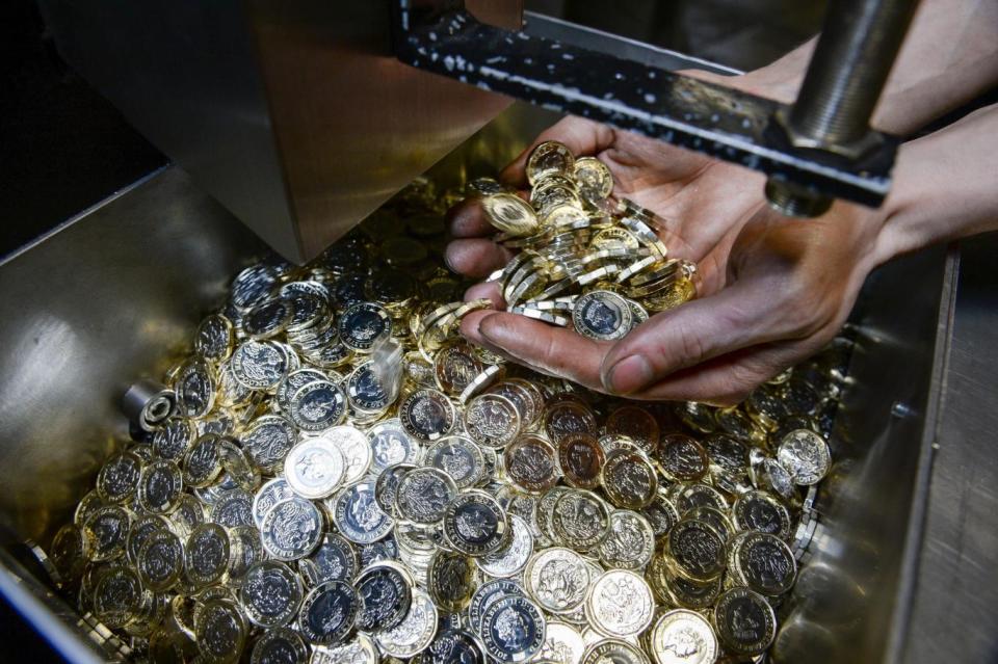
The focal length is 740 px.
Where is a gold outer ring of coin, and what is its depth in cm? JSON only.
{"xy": [536, 454], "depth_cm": 28.7}
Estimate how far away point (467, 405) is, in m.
0.298
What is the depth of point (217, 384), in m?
0.297
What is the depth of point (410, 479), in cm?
27.5
